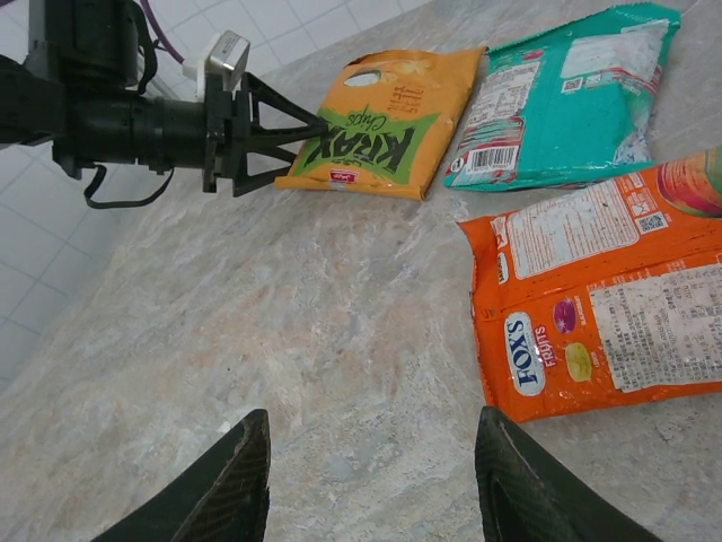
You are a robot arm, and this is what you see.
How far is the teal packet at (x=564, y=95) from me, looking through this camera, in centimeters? Estimated at 28.9 cm.
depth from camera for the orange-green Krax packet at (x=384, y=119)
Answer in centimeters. Its depth is about 39.3 cm.
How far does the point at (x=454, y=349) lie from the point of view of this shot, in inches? Roughly 10.4 in from the viewpoint.
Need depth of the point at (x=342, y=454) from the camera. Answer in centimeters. That's 26.4 cm.
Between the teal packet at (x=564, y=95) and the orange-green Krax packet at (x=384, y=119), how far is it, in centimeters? Somewhere around 15.6 cm.
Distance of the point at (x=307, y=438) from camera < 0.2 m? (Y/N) N
